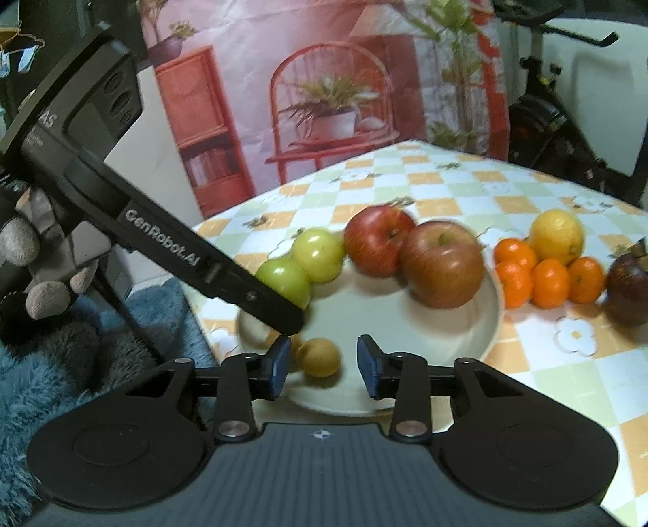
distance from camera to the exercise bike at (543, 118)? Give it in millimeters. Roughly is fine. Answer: Roughly 823mm from the viewpoint.
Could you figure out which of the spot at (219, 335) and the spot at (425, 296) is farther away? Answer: The spot at (219, 335) is further away.
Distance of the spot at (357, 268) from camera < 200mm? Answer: No.
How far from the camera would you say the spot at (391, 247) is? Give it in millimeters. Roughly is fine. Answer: I'd estimate 231mm.
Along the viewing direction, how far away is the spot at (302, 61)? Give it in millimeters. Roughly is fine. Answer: 786mm or so.
